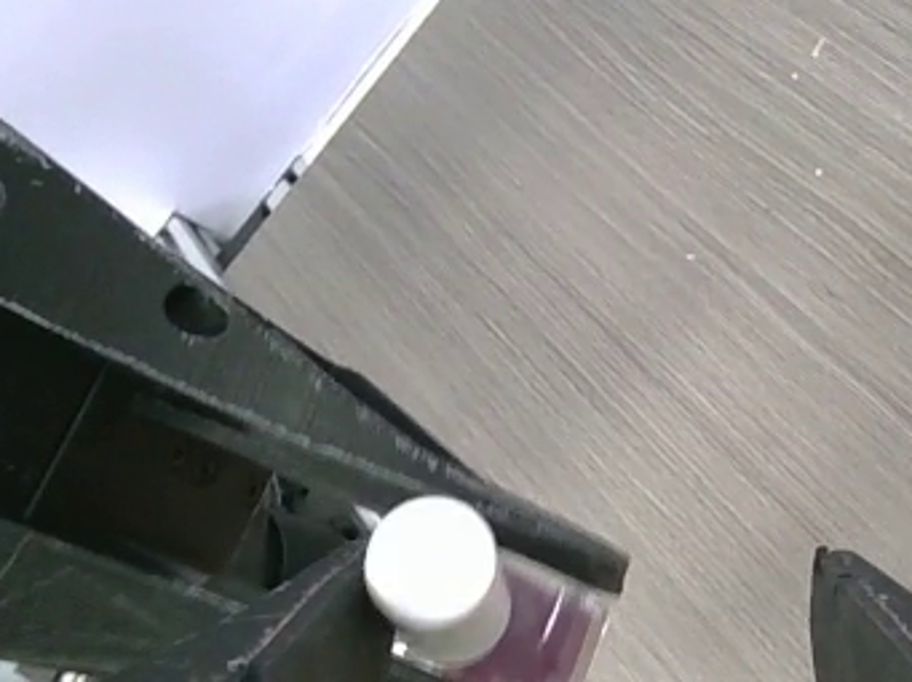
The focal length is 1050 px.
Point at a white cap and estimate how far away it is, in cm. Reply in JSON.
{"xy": [431, 565], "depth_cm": 12.7}
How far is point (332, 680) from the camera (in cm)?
11.7
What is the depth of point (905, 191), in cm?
46.9
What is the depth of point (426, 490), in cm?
16.6
